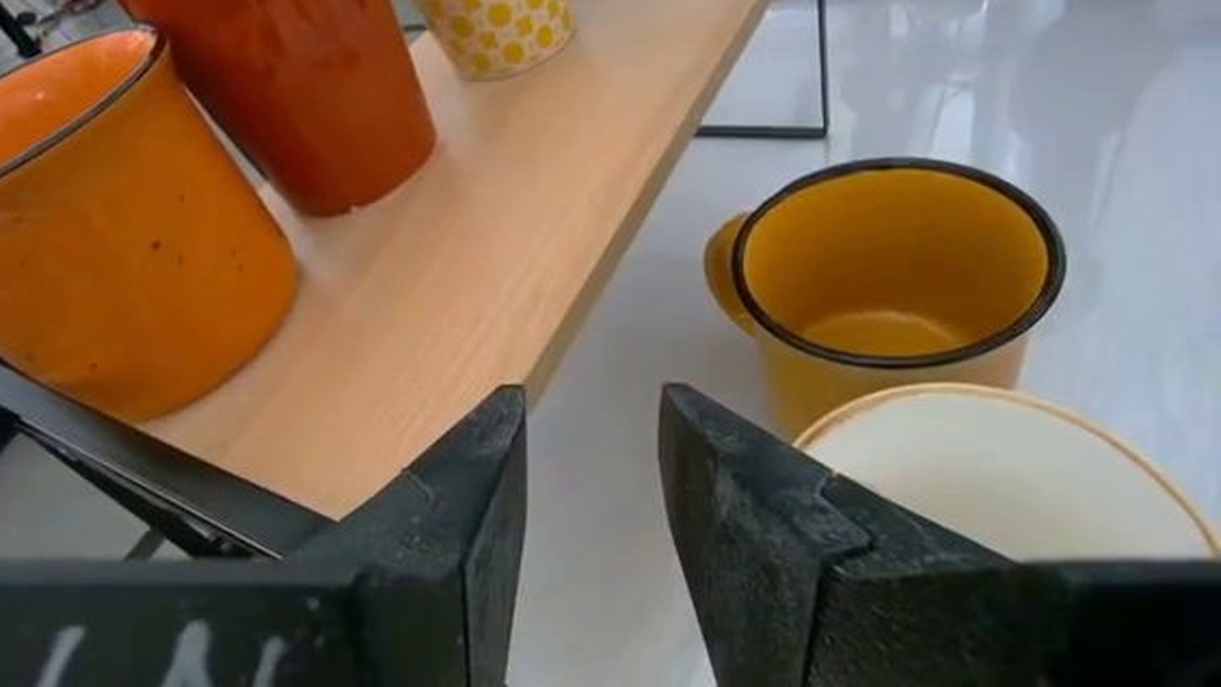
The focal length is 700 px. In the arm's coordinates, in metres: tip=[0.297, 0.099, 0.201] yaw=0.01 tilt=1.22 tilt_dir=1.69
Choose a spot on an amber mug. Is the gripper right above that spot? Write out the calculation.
Amber mug: pixel (57, 208)
Going straight down, the gripper lands: below the picture
Offset right in the picture: about -0.137 m
Offset up in the picture: about 0.085 m
Picture right, in the arm's axes = (cos(yaw), sin(yaw)) = (cos(0.01), sin(0.01)) = (1.000, 0.010)
Picture up, in the arm's axes = (-sin(yaw), cos(yaw)) = (-0.010, 1.000)
Move = offset right * picture right + offset up * picture up = -0.137 * (1.000, 0.010) + 0.085 * (-0.010, 1.000) = (-0.138, 0.084) m
Goal = tip + move = (0.297, 0.099) + (-0.138, 0.084) = (0.159, 0.183) m
Length of the move = sqrt((-0.138)^2 + 0.084^2) = 0.162 m
Lined up (within 0.02 m)? 0.162 >= 0.02, so no
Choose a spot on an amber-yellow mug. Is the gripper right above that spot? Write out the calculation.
Amber-yellow mug: pixel (887, 275)
Going straight down, the gripper lands: below the picture
Offset right in the picture: about 0.111 m
Offset up in the picture: about 0.183 m
Picture right, in the arm's axes = (cos(yaw), sin(yaw)) = (cos(0.01), sin(0.01)) = (1.000, 0.010)
Picture up, in the arm's axes = (-sin(yaw), cos(yaw)) = (-0.010, 1.000)
Move = offset right * picture right + offset up * picture up = 0.111 * (1.000, 0.010) + 0.183 * (-0.010, 1.000) = (0.109, 0.184) m
Goal = tip + move = (0.297, 0.099) + (0.109, 0.184) = (0.406, 0.283) m
Length of the move = sqrt(0.109^2 + 0.184^2) = 0.214 m
Lined up (within 0.02 m)? 0.214 >= 0.02, so no
